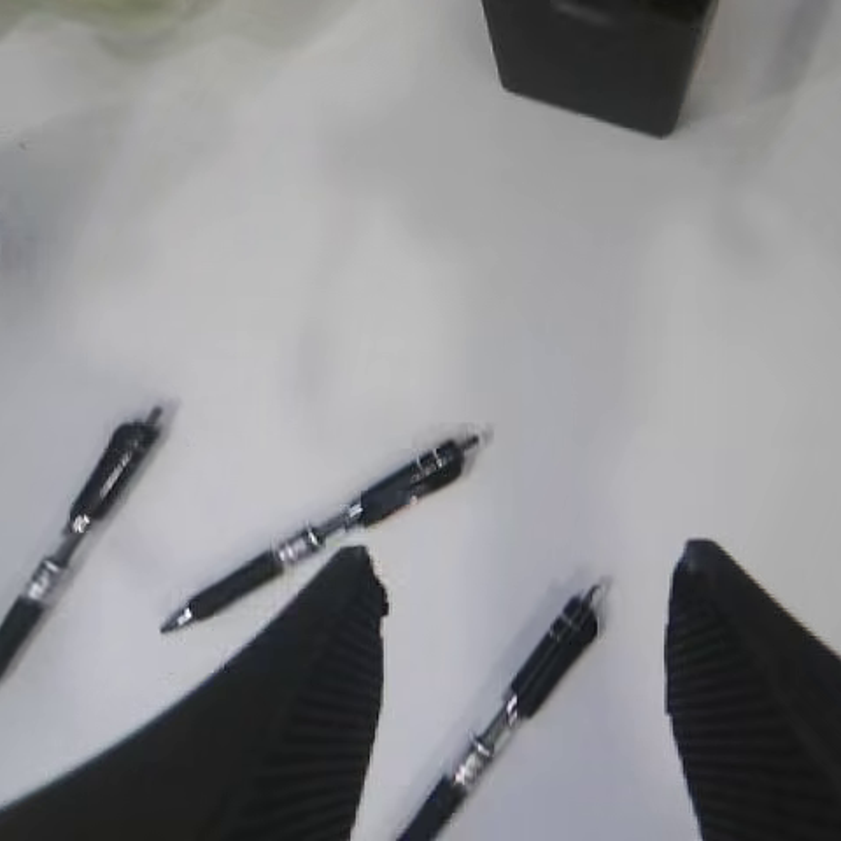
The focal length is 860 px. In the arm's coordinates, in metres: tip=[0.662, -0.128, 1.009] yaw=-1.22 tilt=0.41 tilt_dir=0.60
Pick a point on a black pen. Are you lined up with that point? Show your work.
Black pen: pixel (575, 629)
Where the gripper would land: (565, 435)
Error right in the picture ≈ 0.005 m
Error up in the picture ≈ -0.072 m
Picture right, in the arm's axes = (cos(yaw), sin(yaw)) = (cos(-1.22), sin(-1.22)) = (0.344, -0.939)
Picture up, in the arm's axes = (-sin(yaw), cos(yaw)) = (0.939, 0.344)
Move = error right × picture right + error up × picture up = 0.005 × (0.344, -0.939) + (-0.072) × (0.939, 0.344) = (-0.066, -0.029) m
Target = tip + move = (0.662, -0.128) + (-0.066, -0.029) = (0.596, -0.157) m
Length of the move = √((-0.066)² + (-0.029)²) = 0.072 m
Lined up (within 0.02 m)? 0.072 ≥ 0.02, so no
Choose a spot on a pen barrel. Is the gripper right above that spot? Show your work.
Pen barrel: pixel (21, 621)
Where the gripper would land: (565, 435)
Error right in the picture ≈ -0.217 m
Error up in the picture ≈ -0.074 m
Picture right, in the arm's axes = (cos(yaw), sin(yaw)) = (cos(-1.22), sin(-1.22)) = (0.344, -0.939)
Picture up, in the arm's axes = (-sin(yaw), cos(yaw)) = (0.939, 0.344)
Move = error right × picture right + error up × picture up = -0.217 × (0.344, -0.939) + (-0.074) × (0.939, 0.344) = (-0.144, 0.178) m
Target = tip + move = (0.662, -0.128) + (-0.144, 0.178) = (0.518, 0.050) m
Length of the move = √((-0.144)² + 0.178²) = 0.229 m
Lined up (within 0.02 m)? 0.229 ≥ 0.02, so no
